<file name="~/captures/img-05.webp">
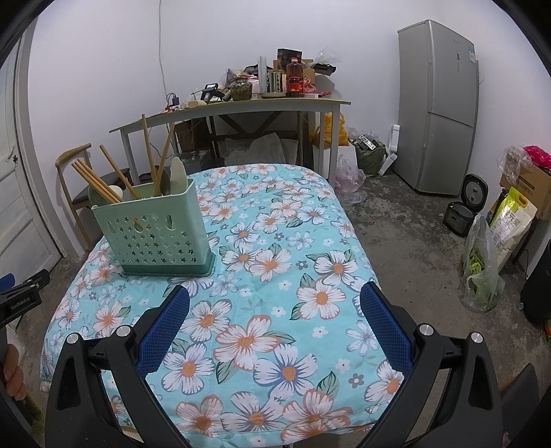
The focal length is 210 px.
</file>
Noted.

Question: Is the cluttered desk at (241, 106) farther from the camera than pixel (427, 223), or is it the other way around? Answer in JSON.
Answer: {"result": "pixel (427, 223)"}

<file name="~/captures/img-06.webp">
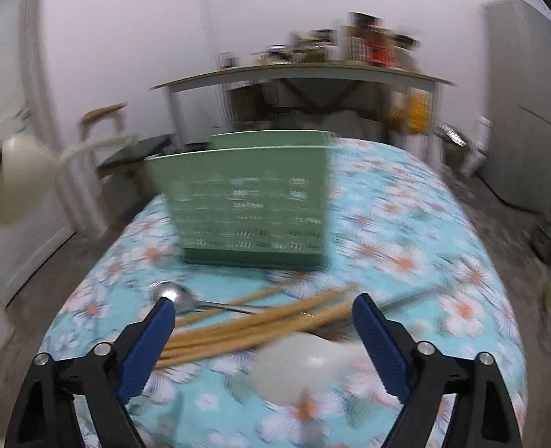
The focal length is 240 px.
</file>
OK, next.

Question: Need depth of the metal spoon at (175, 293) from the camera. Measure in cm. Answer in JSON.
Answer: {"result_cm": 24.6}

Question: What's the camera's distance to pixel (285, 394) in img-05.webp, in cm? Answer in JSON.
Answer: {"result_cm": 17.3}

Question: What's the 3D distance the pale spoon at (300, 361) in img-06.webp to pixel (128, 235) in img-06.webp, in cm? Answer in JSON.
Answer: {"result_cm": 31.8}

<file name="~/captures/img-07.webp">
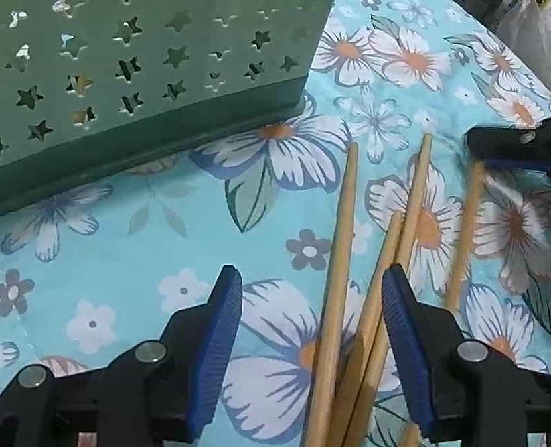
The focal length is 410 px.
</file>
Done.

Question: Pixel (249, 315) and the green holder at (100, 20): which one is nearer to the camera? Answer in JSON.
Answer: {"result": "green holder at (100, 20)"}

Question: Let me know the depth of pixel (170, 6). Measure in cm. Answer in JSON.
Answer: {"result_cm": 11.5}

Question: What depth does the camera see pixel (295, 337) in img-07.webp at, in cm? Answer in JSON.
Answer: {"result_cm": 14.1}

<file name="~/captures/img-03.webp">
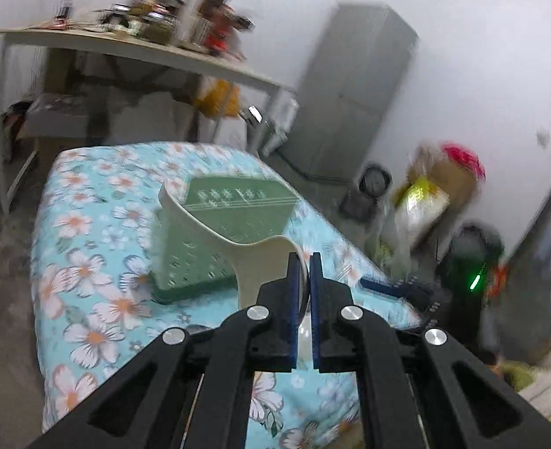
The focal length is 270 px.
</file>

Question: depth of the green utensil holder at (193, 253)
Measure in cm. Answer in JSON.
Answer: {"result_cm": 30.3}

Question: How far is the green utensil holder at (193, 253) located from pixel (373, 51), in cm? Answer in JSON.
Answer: {"result_cm": 212.2}

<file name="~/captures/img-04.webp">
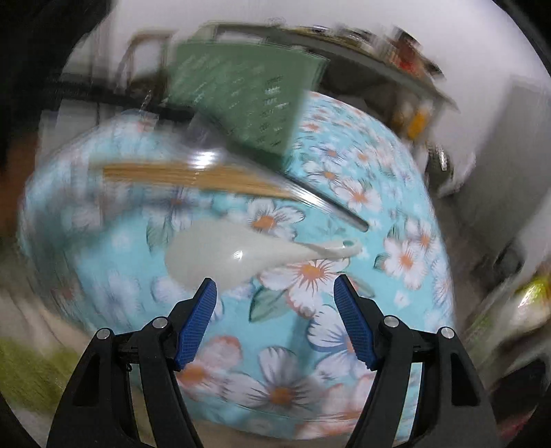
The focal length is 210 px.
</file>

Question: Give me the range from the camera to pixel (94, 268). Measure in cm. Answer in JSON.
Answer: {"result_cm": 11.7}

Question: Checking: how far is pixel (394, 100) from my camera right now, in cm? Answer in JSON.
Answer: {"result_cm": 132.5}

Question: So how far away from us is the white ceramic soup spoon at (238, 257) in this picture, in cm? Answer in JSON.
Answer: {"result_cm": 15.5}

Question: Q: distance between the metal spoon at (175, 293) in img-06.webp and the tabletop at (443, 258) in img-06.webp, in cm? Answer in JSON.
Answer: {"result_cm": 32.5}

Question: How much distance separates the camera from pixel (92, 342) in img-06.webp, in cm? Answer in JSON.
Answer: {"result_cm": 18.8}

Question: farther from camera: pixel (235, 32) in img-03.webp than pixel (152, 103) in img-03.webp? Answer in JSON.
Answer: {"result": true}

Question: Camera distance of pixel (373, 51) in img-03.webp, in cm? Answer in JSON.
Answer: {"result_cm": 169.0}

